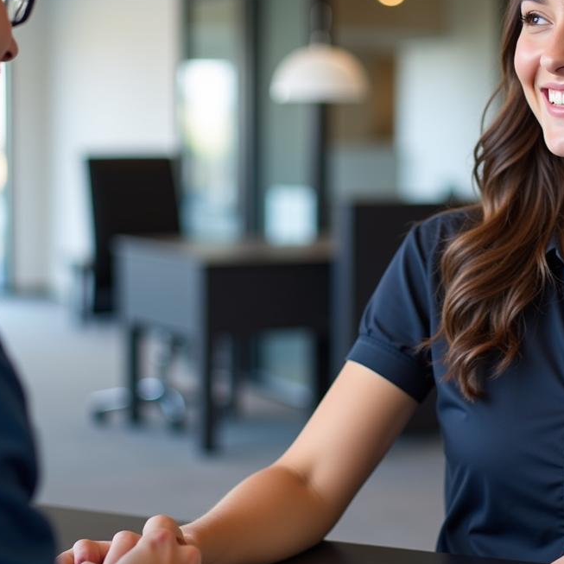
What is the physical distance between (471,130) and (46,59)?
516 cm

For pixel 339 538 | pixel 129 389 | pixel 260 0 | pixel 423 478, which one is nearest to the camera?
pixel 339 538

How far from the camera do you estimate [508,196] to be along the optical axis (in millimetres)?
1745

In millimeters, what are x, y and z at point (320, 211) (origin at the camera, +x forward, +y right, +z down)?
(7317, 232, -423)

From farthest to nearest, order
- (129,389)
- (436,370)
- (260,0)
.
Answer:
(260,0) → (129,389) → (436,370)

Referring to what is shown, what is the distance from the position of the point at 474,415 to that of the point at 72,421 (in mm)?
4876

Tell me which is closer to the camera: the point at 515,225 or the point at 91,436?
the point at 515,225

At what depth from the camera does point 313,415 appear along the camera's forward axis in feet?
5.43

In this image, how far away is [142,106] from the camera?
971cm

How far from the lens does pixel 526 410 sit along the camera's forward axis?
61.7 inches

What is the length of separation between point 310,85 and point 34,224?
6.15 m

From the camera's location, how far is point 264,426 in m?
6.15

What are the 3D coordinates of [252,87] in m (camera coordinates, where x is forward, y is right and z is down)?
(7.81, -0.19, -1.24)

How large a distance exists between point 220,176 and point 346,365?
6.63 m

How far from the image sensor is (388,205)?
5.43m

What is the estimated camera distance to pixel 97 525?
146cm

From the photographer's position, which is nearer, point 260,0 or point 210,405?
point 210,405

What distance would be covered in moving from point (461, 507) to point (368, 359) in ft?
0.75

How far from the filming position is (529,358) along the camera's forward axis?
1596 millimetres

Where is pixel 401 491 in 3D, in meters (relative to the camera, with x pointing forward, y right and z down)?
(4.87, 0.47, 0.83)

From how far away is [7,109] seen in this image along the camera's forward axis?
11547mm

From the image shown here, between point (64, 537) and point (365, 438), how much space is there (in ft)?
1.36

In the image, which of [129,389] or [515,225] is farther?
[129,389]
